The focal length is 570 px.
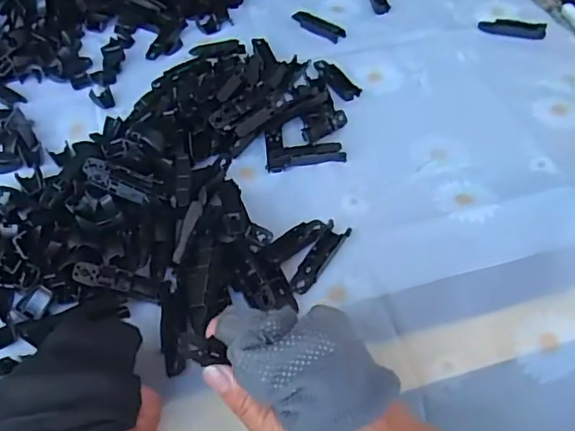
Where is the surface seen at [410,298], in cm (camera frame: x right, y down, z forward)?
(8.4, 5.8, 39.9)

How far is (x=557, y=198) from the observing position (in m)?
0.459

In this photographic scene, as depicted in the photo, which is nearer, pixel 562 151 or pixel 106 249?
pixel 106 249

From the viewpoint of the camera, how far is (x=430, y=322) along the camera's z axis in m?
0.389

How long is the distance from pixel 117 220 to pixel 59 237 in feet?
0.147

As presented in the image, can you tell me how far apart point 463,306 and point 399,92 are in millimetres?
238

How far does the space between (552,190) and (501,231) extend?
7.0 cm

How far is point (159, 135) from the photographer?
46.5cm

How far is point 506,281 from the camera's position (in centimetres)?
40.5

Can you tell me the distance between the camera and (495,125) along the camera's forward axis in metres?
0.523

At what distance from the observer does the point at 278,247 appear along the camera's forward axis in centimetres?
41.1

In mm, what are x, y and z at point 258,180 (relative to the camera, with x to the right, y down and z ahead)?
(-25, -29, 477)

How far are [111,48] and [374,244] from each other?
0.355 meters

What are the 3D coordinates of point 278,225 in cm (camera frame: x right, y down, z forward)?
(-0.8, 0.8, 43.2)

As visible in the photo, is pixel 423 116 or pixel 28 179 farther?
pixel 423 116

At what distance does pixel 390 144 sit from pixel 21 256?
316 mm

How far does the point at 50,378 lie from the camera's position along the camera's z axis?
0.293 metres

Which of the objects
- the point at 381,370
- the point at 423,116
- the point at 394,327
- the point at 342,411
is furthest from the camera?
the point at 423,116

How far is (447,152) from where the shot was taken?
1.647ft

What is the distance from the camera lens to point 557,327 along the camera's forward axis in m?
0.385

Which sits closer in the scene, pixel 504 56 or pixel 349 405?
pixel 349 405

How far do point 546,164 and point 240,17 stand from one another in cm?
34.6

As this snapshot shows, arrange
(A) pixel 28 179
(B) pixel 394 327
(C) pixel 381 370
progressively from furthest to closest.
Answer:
(A) pixel 28 179, (B) pixel 394 327, (C) pixel 381 370
